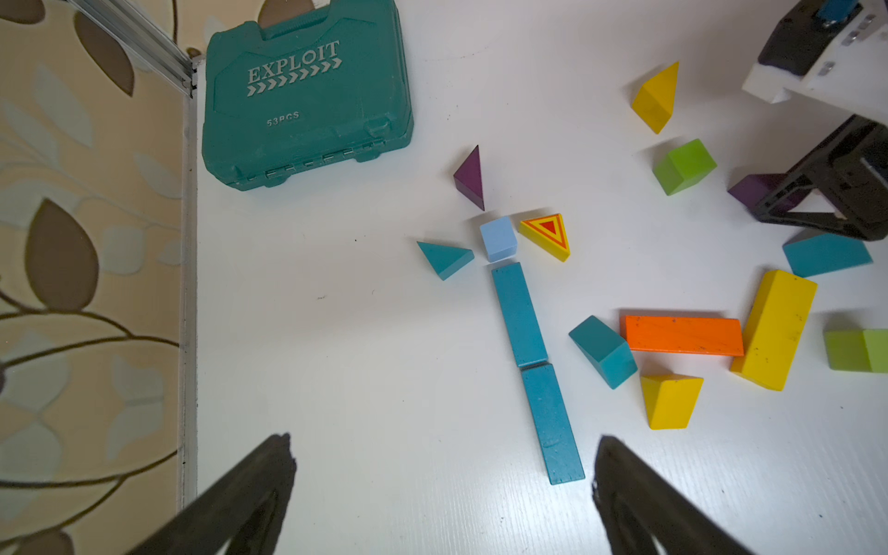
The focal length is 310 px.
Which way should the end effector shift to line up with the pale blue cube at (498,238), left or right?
Right.

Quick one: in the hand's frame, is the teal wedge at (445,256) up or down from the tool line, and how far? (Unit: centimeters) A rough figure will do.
Down 3 cm.

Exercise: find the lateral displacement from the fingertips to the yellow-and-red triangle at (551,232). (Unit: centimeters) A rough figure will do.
Right 10 cm.

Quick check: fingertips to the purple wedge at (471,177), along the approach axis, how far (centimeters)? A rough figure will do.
26 cm.

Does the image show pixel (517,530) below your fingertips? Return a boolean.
True.

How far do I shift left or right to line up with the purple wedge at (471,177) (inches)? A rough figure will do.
Right 1 in.

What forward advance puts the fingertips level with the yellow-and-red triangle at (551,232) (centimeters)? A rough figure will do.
21 cm.

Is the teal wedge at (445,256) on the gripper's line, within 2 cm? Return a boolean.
False

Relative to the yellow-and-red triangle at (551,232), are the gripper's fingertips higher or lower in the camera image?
Lower.

